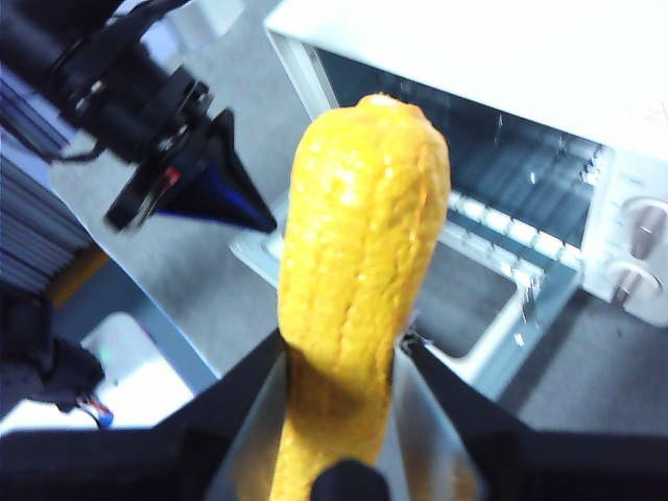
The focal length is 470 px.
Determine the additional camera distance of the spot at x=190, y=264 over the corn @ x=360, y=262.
46.4 centimeters.
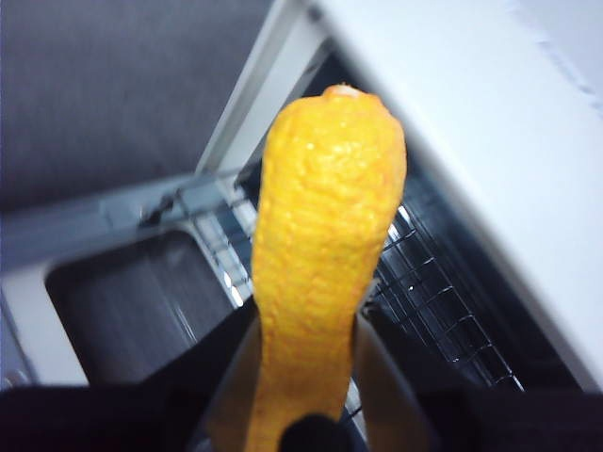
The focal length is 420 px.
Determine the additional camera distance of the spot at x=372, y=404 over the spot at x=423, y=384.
2.5 centimeters.
